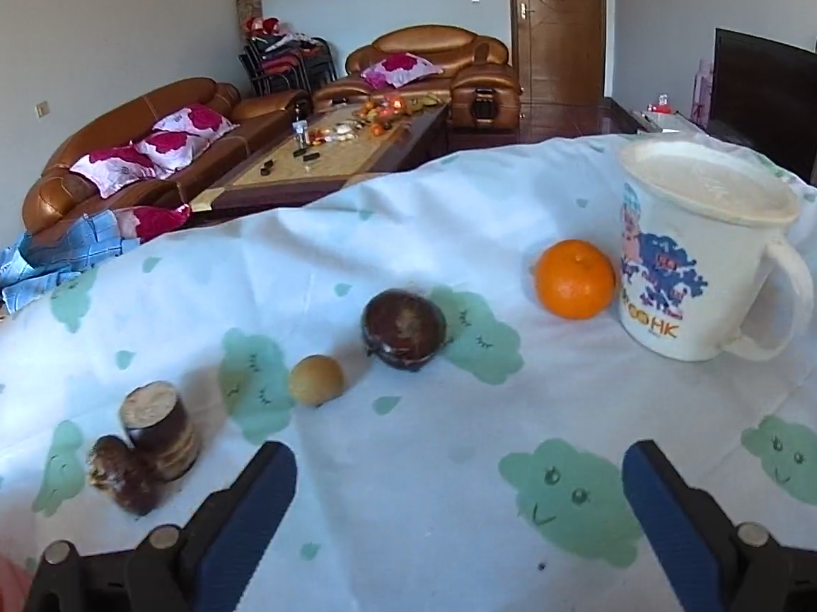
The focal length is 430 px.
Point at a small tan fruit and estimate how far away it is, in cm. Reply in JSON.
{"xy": [315, 379], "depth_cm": 19.9}
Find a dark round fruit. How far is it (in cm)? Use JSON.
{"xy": [403, 330], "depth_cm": 21.0}
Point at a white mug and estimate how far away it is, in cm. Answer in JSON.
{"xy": [704, 253], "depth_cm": 16.4}
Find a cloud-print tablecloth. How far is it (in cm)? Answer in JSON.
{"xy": [441, 584], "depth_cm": 13.7}
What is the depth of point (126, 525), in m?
0.15
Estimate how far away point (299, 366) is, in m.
0.20
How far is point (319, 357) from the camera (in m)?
0.20
